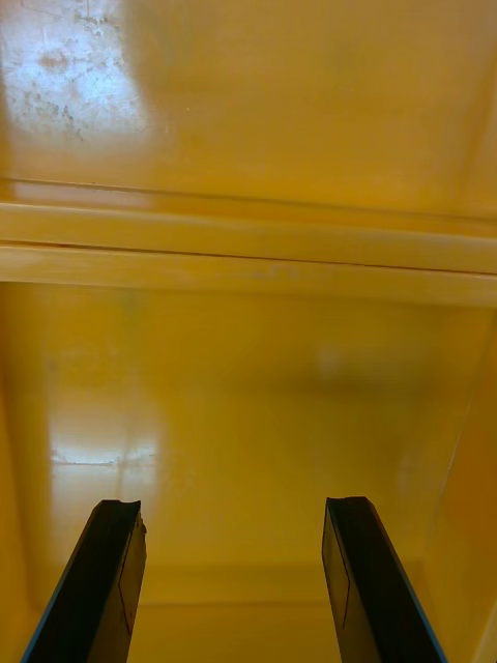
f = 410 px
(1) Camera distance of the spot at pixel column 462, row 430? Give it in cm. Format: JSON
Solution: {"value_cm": 28.0}
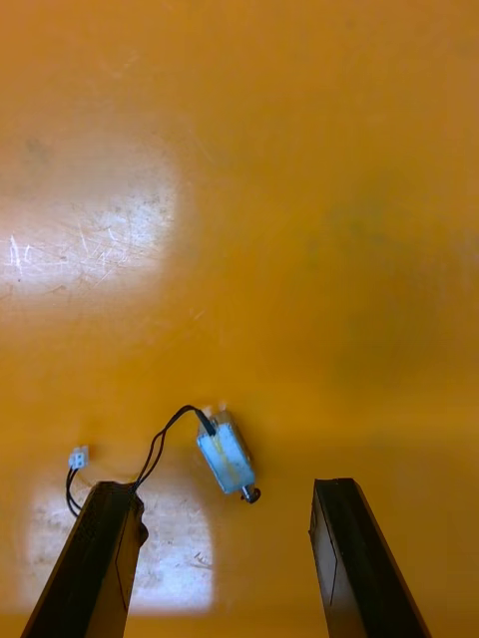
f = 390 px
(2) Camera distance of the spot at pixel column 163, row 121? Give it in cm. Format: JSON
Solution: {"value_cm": 11.2}
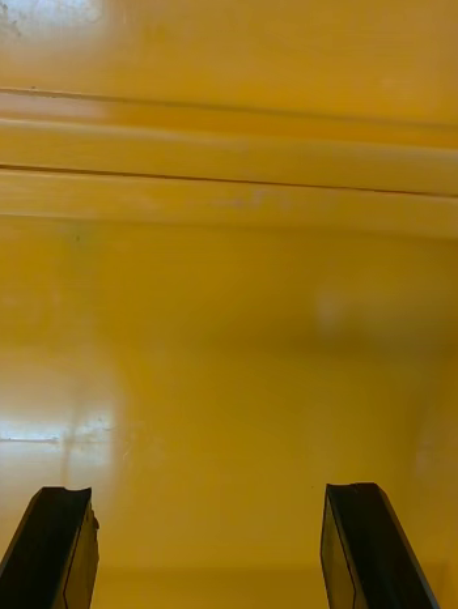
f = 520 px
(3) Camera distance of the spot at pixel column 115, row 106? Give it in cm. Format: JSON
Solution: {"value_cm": 20.6}
